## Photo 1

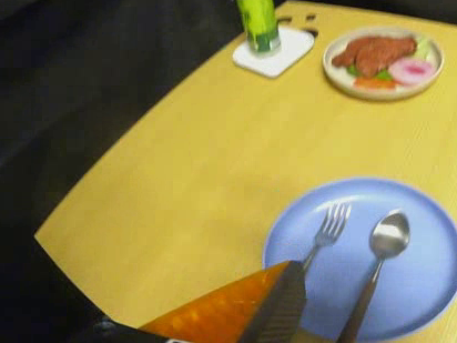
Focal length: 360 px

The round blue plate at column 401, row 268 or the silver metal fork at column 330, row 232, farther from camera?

The silver metal fork.

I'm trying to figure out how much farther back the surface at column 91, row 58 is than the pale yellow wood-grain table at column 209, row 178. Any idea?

0.431 m.

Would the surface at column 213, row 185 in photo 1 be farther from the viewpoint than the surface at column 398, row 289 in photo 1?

Yes.

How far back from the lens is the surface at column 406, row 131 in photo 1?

0.448 m.

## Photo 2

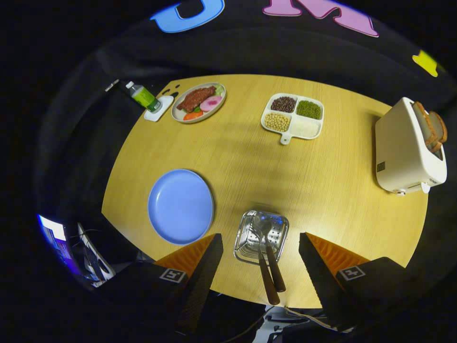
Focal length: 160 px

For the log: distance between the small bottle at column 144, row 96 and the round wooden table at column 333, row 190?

0.718 m.

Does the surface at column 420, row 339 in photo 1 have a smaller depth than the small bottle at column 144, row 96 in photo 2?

Yes.

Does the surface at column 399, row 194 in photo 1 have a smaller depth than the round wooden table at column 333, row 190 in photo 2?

No.

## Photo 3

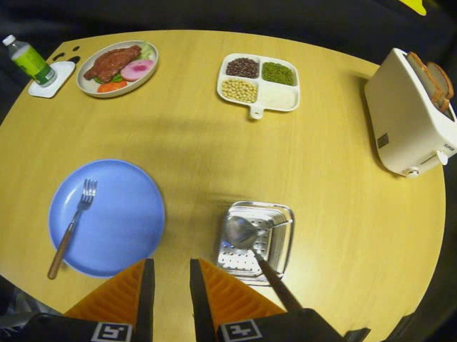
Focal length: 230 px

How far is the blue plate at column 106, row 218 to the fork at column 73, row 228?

0.061 m.

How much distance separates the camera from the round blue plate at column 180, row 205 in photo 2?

0.383 m.

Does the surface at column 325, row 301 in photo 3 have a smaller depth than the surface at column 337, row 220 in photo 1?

Yes.

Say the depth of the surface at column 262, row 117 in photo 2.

0.385 m.

